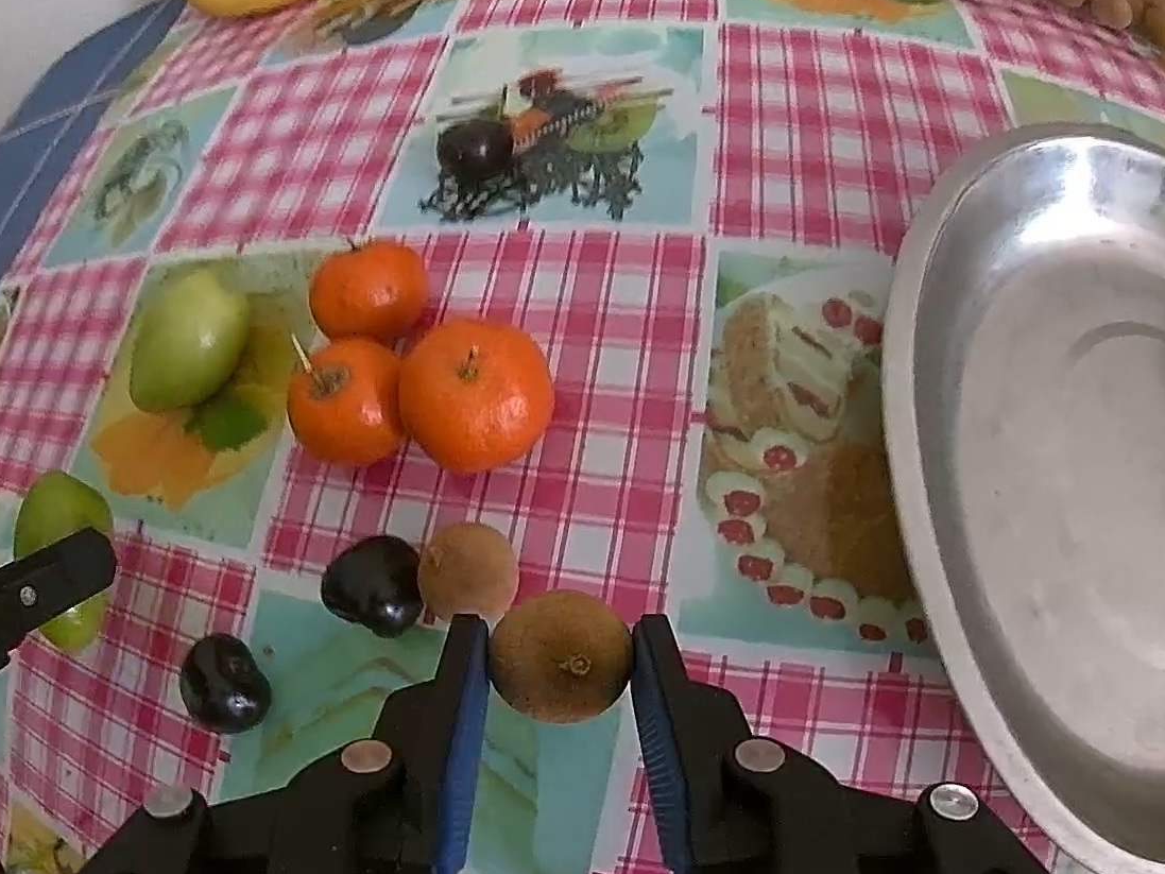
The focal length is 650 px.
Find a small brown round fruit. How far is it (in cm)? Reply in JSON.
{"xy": [558, 650], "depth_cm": 10.6}
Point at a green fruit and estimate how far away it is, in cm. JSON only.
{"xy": [192, 329], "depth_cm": 18.6}
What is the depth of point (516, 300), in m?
0.196
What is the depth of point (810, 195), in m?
0.188
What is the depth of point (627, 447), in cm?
17.3
